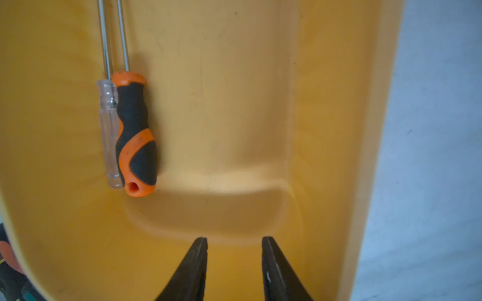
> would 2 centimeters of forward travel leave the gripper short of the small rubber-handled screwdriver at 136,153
yes
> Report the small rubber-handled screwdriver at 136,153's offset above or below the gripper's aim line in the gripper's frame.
3.6 centimeters up
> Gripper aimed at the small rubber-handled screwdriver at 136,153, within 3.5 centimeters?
no
